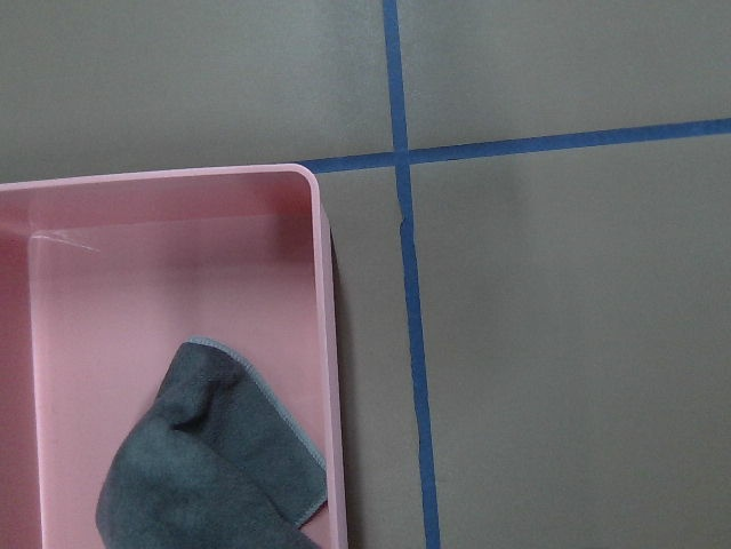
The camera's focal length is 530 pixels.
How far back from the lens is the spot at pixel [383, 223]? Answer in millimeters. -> About 375 mm
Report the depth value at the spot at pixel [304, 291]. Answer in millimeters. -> About 375 mm
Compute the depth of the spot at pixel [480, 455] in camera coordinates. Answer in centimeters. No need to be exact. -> About 37 cm
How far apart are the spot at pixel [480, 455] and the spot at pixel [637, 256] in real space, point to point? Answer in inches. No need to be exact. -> About 7 in
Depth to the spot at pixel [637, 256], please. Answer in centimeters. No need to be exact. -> About 36 cm
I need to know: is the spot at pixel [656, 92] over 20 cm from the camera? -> Yes
